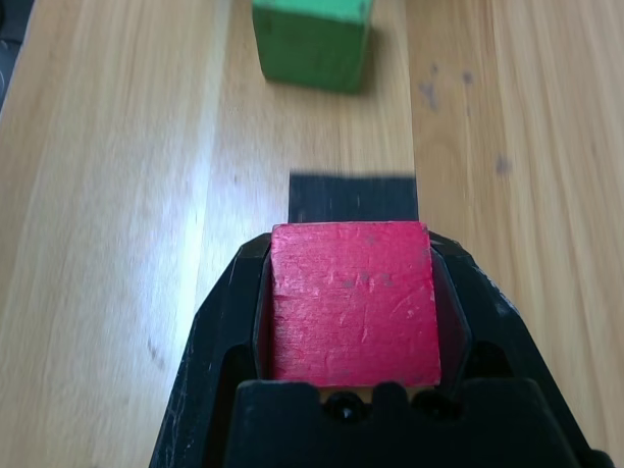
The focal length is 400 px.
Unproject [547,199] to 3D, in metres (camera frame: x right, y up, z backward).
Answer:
(0.092, 0.014, -0.157)

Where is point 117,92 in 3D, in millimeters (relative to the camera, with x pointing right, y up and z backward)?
(-83, 61, -167)

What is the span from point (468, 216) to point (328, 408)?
11.4 centimetres

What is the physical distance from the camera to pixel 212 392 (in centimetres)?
6.7

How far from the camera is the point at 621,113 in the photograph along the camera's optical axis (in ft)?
0.56

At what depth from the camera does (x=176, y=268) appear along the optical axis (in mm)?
145

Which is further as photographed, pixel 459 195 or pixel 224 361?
pixel 459 195

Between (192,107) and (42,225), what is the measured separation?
7.4 centimetres

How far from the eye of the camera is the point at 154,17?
180 millimetres

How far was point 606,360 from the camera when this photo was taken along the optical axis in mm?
138

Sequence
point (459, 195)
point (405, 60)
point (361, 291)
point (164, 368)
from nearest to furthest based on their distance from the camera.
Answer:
point (361, 291)
point (164, 368)
point (459, 195)
point (405, 60)

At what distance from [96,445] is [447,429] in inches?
4.62

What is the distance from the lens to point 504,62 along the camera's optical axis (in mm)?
178

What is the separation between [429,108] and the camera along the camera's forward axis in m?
0.17

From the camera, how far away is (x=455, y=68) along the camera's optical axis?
0.18 m

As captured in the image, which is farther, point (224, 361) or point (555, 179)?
point (555, 179)

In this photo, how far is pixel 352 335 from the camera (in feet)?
0.30

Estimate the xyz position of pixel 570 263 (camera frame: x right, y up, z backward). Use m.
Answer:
(0.096, -0.011, -0.149)

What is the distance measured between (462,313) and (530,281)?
82 millimetres

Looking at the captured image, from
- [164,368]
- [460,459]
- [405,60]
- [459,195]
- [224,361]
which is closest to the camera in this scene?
[460,459]

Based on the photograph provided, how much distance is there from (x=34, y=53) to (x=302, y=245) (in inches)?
6.49

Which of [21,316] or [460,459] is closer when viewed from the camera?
[460,459]

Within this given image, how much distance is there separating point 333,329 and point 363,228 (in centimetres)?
2.5
